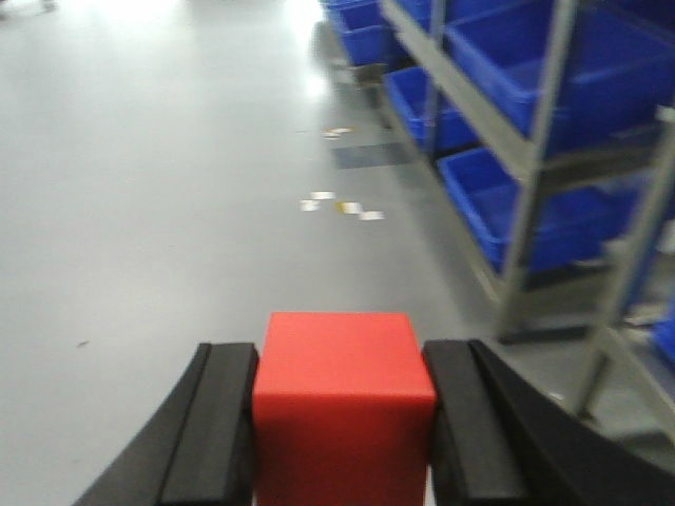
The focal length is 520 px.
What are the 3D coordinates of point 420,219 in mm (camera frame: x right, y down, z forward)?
(289, -56, 1819)

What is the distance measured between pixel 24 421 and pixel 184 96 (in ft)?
5.865

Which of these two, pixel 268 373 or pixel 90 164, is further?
pixel 90 164

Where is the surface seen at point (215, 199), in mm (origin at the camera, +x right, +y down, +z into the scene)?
(-450, -133, 1929)

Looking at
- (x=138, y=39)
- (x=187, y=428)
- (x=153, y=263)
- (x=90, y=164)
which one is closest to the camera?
(x=187, y=428)

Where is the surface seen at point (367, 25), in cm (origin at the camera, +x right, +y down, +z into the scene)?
(13.9, -97.1, 241.8)

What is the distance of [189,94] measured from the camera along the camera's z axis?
8.677ft

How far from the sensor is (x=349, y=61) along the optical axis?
2273 millimetres

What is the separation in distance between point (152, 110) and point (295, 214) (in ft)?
3.646

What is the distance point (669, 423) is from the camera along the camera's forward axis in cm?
83.4

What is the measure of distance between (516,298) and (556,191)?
0.309 m

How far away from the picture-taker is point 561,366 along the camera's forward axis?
1346 mm

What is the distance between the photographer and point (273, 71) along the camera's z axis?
9.406 ft

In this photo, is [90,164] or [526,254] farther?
[90,164]

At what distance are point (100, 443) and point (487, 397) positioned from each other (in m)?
1.322

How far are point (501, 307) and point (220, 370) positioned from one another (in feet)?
4.250

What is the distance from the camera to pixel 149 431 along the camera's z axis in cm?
8.8

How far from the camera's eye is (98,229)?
179.8 cm

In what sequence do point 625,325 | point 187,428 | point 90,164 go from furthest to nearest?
point 90,164, point 625,325, point 187,428

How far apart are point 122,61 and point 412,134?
6.553 feet

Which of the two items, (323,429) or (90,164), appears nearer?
(323,429)

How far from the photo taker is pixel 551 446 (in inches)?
2.94

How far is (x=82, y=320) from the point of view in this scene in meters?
1.481
